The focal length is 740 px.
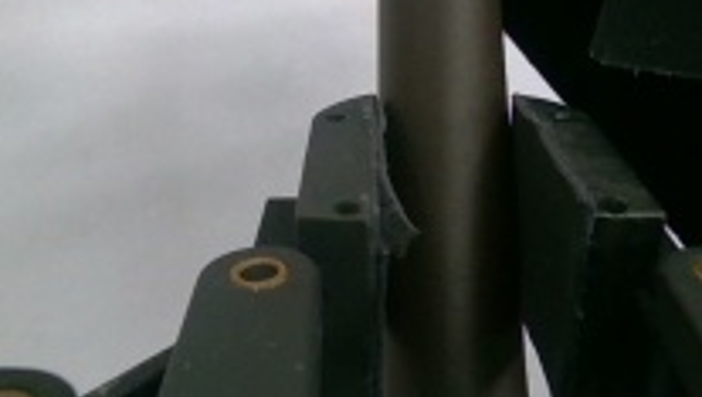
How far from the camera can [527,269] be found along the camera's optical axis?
87 millimetres

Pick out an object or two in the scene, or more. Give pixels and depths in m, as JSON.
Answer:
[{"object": "handle", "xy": [439, 137], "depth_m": 0.088}]

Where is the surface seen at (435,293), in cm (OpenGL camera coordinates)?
(1.0, -1.1, -8.7)

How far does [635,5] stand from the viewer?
156 mm

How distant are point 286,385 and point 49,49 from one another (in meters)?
0.168

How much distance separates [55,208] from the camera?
0.563ft

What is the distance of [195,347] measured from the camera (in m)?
0.061

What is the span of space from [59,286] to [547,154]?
121mm

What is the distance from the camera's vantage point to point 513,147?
3.58 inches

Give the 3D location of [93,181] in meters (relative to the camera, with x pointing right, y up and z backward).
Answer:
(-0.063, 0.004, -0.182)

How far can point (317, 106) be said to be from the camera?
252mm

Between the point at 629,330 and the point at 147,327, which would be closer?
the point at 629,330

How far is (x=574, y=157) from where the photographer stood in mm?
77

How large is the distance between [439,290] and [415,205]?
0.010m

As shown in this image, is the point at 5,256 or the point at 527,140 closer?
the point at 527,140

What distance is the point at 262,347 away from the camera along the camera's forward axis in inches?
2.41

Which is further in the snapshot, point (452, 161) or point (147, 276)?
point (147, 276)

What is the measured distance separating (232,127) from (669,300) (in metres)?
0.170
